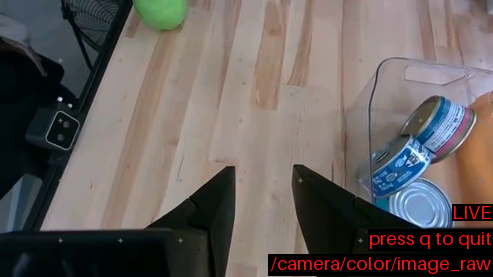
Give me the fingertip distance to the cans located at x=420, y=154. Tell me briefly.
24.7 centimetres, roughly.
